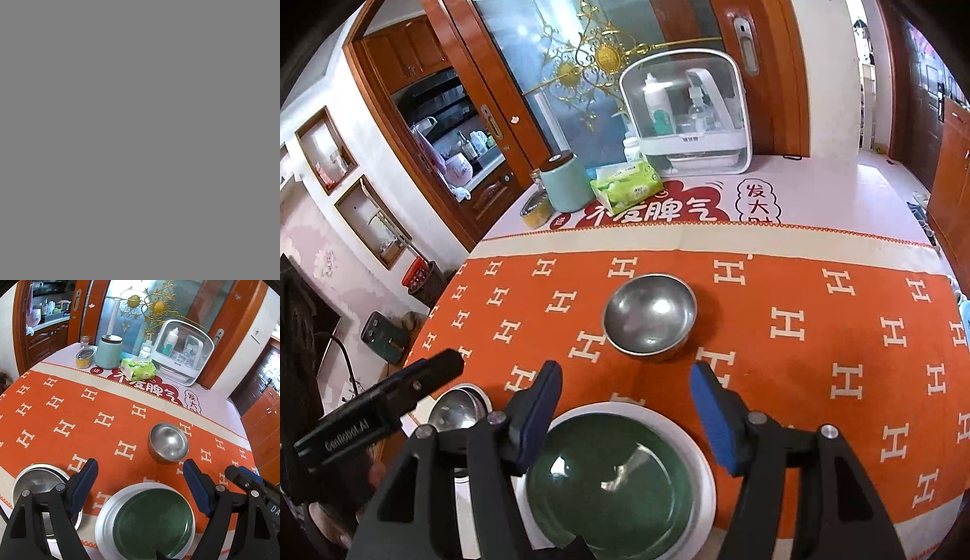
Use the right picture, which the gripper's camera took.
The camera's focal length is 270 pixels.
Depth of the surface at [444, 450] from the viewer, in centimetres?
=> 6.0 cm
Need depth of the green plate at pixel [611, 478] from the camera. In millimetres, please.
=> 212 mm
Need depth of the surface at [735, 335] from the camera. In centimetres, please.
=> 30.2 cm
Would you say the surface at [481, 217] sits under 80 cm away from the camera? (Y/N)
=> N
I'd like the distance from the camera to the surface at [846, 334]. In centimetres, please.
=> 24.4 cm
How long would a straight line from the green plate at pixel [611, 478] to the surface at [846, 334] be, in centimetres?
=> 32.1 cm
